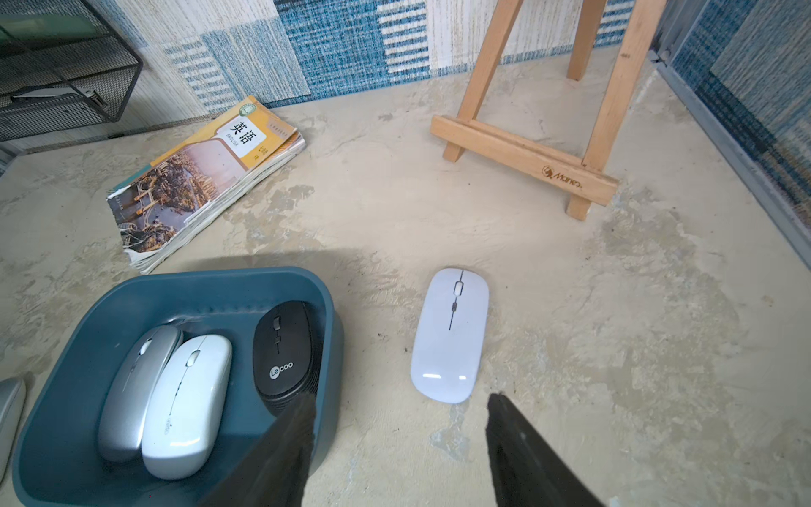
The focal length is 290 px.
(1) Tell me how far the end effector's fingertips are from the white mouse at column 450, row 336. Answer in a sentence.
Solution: The white mouse at column 450, row 336 sits 157 millimetres from the gripper's fingertips.
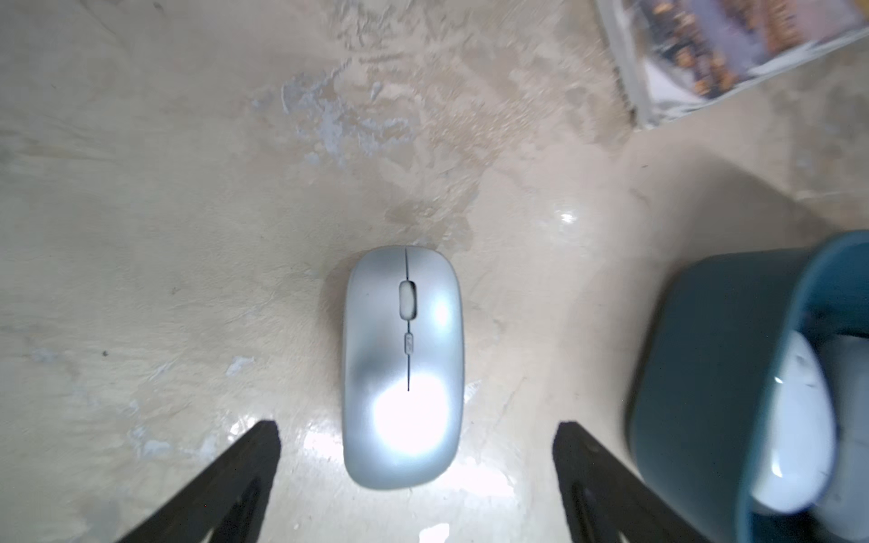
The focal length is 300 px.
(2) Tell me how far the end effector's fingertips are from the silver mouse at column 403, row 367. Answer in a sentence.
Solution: The silver mouse at column 403, row 367 sits 37 millimetres from the gripper's fingertips.
